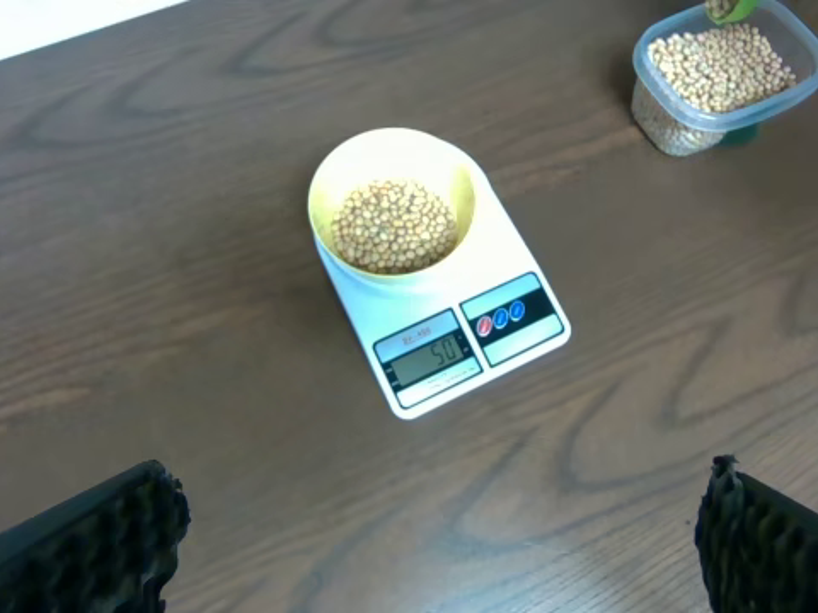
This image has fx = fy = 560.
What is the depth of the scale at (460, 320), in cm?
41.3
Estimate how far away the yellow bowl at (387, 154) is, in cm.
40.0
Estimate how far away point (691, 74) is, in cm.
47.8
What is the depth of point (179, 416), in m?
0.41
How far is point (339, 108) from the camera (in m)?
0.51
